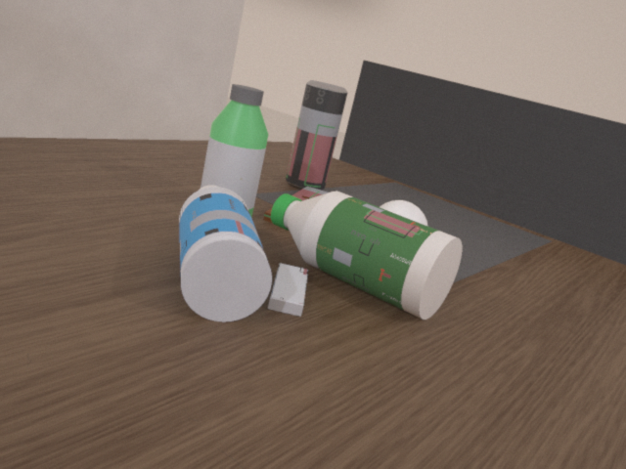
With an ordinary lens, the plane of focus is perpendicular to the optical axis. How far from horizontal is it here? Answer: 72°
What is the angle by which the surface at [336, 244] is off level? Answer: 84°
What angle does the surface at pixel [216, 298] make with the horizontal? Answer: 90°
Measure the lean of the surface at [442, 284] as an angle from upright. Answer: 0°
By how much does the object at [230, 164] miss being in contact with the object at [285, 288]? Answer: 4.3 in
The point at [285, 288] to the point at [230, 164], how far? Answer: 6.5 in
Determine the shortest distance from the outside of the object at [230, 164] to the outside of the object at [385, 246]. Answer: 1.9 in
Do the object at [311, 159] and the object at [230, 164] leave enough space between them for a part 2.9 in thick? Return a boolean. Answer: true
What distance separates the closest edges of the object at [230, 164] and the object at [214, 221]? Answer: 1.1 in
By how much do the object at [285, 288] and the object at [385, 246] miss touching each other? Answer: 0.5 in
